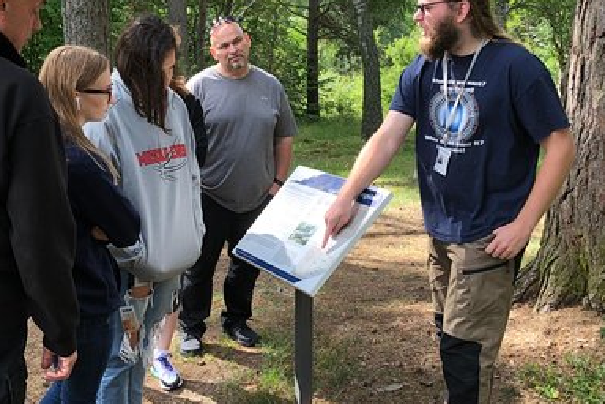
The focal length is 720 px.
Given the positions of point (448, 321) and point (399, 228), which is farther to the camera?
point (399, 228)

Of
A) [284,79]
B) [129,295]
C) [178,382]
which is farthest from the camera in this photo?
[284,79]

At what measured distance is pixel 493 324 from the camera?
2840 mm

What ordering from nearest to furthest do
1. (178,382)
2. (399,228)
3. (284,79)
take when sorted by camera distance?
(178,382), (399,228), (284,79)

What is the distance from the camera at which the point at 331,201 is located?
2998mm

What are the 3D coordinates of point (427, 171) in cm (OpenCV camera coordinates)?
(50, -12, 295)

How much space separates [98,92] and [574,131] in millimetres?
2901

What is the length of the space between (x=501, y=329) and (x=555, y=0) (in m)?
15.5

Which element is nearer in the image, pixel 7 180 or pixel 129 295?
pixel 7 180

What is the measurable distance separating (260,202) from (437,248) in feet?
5.20

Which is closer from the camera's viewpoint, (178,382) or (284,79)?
(178,382)

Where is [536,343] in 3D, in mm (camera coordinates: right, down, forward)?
(1339, 811, 4188)

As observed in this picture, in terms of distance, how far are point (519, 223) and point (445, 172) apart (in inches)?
13.5

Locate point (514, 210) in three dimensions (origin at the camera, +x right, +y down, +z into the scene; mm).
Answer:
(793, 35, 2760)

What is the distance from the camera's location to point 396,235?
7574mm

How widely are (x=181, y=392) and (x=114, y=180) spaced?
1852mm

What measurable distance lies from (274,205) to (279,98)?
141cm

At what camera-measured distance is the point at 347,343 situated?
4.49 m

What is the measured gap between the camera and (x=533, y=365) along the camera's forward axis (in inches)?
156

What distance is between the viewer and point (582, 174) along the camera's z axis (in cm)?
428

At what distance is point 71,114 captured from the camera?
2.48 metres

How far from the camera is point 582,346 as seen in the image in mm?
4053

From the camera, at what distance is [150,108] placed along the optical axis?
9.90 ft
